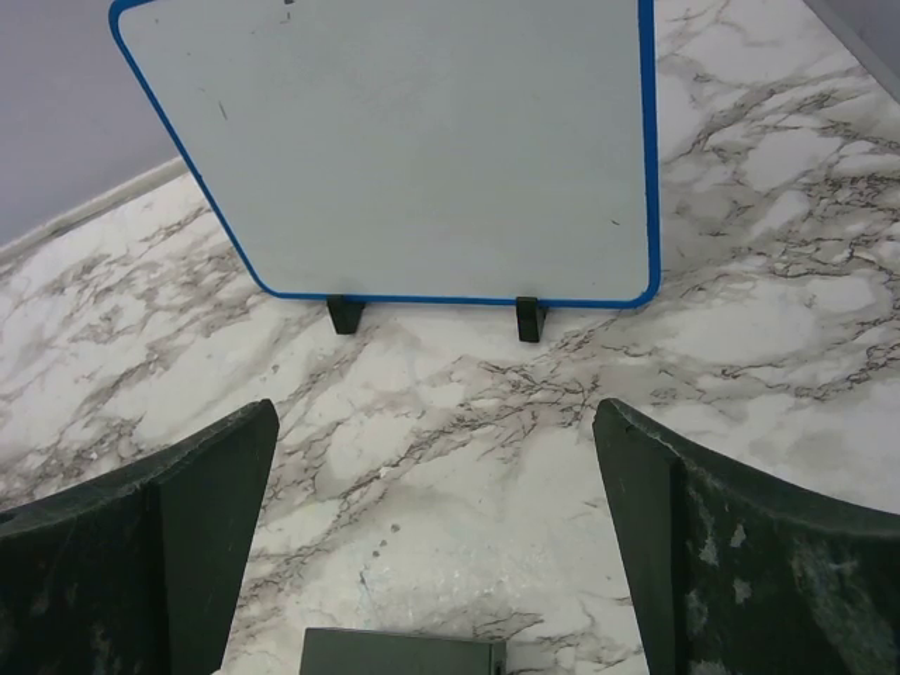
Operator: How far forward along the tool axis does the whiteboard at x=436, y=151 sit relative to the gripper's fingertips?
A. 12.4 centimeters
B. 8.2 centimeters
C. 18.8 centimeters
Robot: C. 18.8 centimeters
